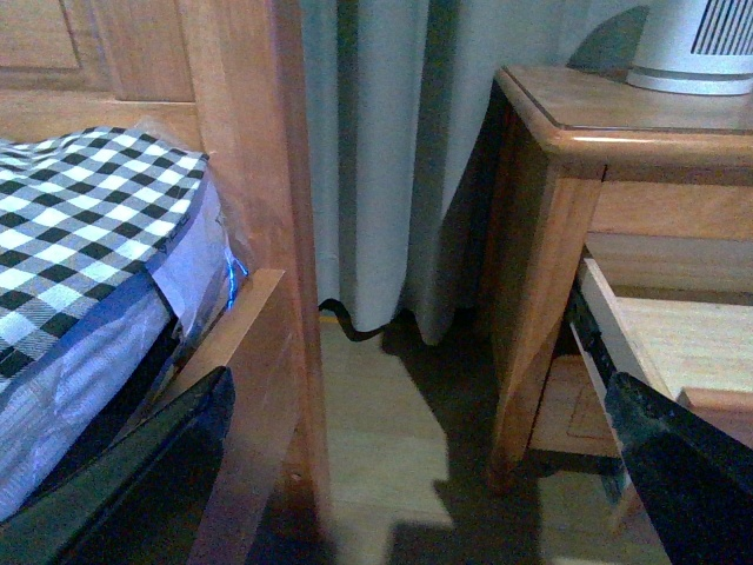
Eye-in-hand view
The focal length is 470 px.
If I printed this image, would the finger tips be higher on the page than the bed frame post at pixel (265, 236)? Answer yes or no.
No.
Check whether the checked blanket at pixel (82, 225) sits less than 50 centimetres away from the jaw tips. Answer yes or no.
yes
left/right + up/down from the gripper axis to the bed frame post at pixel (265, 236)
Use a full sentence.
In the gripper's own frame, pointing the fingers straight at the bed frame post at pixel (265, 236) calls for a shift of 9.1 centimetres to the left and 7.1 centimetres down.
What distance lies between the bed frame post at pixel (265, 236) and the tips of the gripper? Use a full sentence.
The straight-line distance between the gripper tips and the bed frame post at pixel (265, 236) is 27.2 centimetres.
